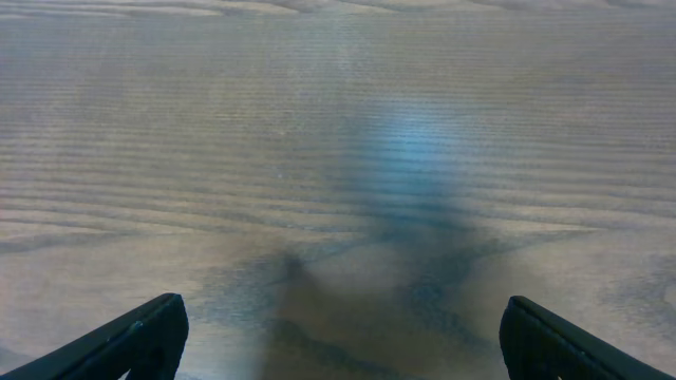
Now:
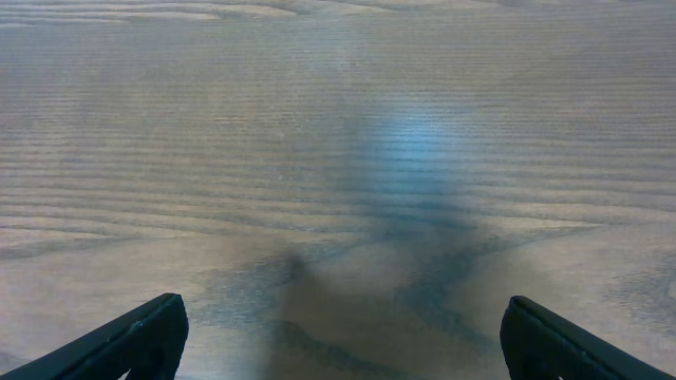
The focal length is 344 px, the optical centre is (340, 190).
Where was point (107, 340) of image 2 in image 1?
on the gripper
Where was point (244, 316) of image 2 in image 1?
[242, 314]
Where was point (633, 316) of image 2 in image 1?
[628, 320]
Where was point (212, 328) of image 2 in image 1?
[209, 326]
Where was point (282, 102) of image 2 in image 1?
[283, 101]
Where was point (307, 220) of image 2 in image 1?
[307, 218]
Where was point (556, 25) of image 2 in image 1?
[557, 30]
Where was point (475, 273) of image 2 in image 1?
[473, 275]
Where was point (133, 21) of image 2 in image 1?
[134, 15]
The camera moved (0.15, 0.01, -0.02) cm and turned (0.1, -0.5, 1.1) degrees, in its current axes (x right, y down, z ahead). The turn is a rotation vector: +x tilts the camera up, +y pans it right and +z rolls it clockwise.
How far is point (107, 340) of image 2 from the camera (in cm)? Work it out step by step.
In image 1: it moves with the camera, so can't triangulate
Depth ≈ 6.7 cm
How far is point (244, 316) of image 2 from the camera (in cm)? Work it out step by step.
In image 1: (242, 314)
Lens distortion: small
With the camera's turn undone = (242, 314) rotated by (-0.1, 0.5, -1.1) degrees = (248, 316)
Parallax in x = 248 - 244 = 4 px, too small to triangulate
Depth ≈ 17.0 cm
